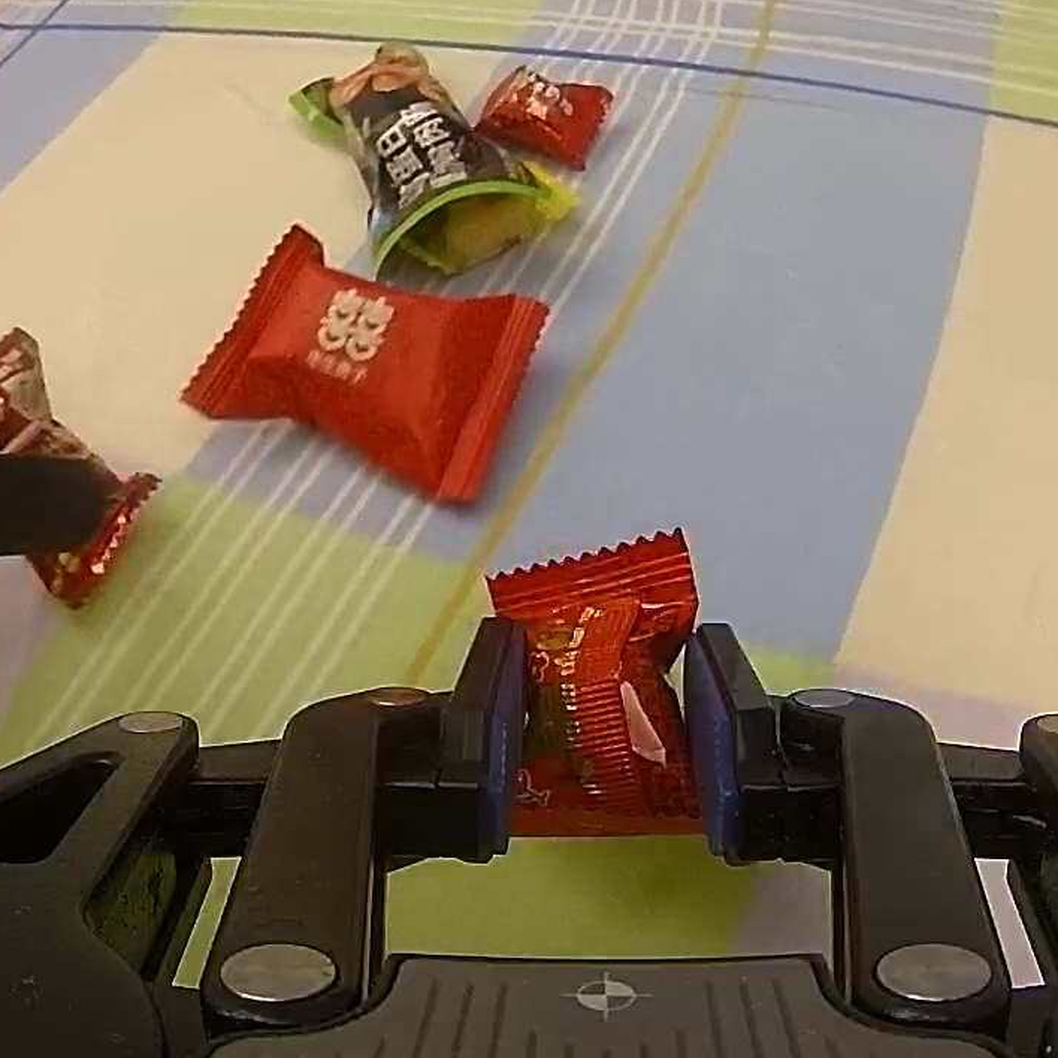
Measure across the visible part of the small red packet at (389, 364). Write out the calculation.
Actual span ≈ 6.2 cm
Opposite edges: (241, 310), (512, 409)
Span in the image = √((512 - 241)² + (409 - 310)²) = 289 px
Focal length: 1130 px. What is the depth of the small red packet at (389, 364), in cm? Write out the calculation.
Distance from the camera = focal length · actual span / span in the image = 1130 · 6.2 / 289 = 24.2 cm
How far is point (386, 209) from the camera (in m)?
0.26
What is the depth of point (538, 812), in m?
0.13
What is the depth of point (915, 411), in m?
0.23
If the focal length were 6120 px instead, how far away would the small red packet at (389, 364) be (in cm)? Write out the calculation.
Distance from the camera = focal length · actual span / span in the image = 6120 · 6.2 / 289 = 131.3 cm
